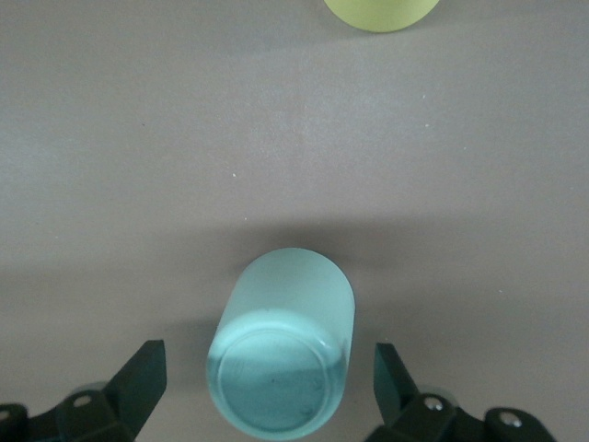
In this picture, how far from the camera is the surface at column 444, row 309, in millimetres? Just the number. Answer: 214
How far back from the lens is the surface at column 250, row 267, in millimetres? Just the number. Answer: 206
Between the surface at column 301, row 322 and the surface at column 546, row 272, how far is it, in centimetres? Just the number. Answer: 16.0
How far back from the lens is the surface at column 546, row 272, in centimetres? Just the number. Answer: 20.7
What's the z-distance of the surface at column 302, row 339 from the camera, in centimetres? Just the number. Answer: 13.6
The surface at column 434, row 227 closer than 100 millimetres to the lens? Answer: No.
